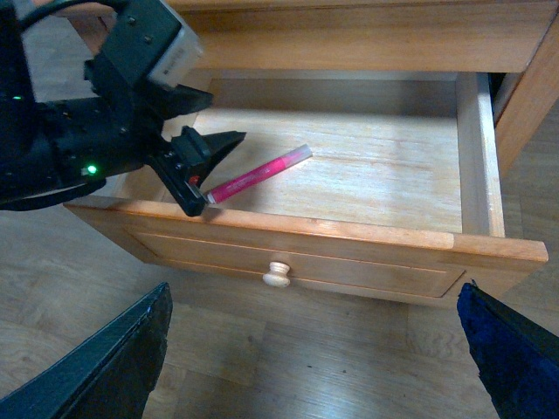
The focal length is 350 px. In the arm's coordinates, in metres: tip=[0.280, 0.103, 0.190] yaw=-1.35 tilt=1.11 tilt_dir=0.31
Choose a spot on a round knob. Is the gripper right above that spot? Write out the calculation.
Round knob: at (276, 278)
Spot straight below the gripper: (343, 412)
Offset right in the image ≈ -0.044 m
Offset up in the image ≈ 0.082 m
Image right, in the arm's axes = (cos(yaw), sin(yaw)) = (cos(-1.35), sin(-1.35)) = (0.219, -0.976)
Image up, in the arm's axes = (-sin(yaw), cos(yaw)) = (0.976, 0.219)
Move = offset right · image right + offset up · image up = -0.044 · (0.219, -0.976) + 0.082 · (0.976, 0.219) = (0.070, 0.061) m
Goal = tip + move = (0.280, 0.103) + (0.070, 0.061) = (0.350, 0.164) m
Length of the move = √(0.070² + 0.061²) = 0.093 m
Lined up (within 0.02 m)? 0.093 ≥ 0.02, so no
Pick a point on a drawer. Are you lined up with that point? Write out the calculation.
Drawer: at (390, 214)
Spot straight below the gripper: (343, 412)
Offset right in the image ≈ 0.068 m
Offset up in the image ≈ 0.163 m
Image right, in the arm's axes = (cos(yaw), sin(yaw)) = (cos(-1.35), sin(-1.35)) = (0.219, -0.976)
Image up, in the arm's axes = (-sin(yaw), cos(yaw)) = (0.976, 0.219)
Move = offset right · image right + offset up · image up = 0.068 · (0.219, -0.976) + 0.163 · (0.976, 0.219) = (0.174, -0.031) m
Goal = tip + move = (0.280, 0.103) + (0.174, -0.031) = (0.454, 0.072) m
Length of the move = √(0.174² + (-0.031)²) = 0.177 m
Lined up (within 0.02 m)? 0.177 ≥ 0.02, so no
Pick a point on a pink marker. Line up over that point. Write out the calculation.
Pink marker: at (278, 165)
Spot straight below the gripper: (343, 412)
Offset right in the image ≈ -0.048 m
Offset up in the image ≈ 0.232 m
Image right, in the arm's axes = (cos(yaw), sin(yaw)) = (cos(-1.35), sin(-1.35)) = (0.219, -0.976)
Image up, in the arm's axes = (-sin(yaw), cos(yaw)) = (0.976, 0.219)
Move = offset right · image right + offset up · image up = -0.048 · (0.219, -0.976) + 0.232 · (0.976, 0.219) = (0.216, 0.098) m
Goal = tip + move = (0.280, 0.103) + (0.216, 0.098) = (0.496, 0.201) m
Length of the move = √(0.216² + 0.098²) = 0.237 m
Lined up before the move (within 0.02 m)? 0.237 ≥ 0.02, so no
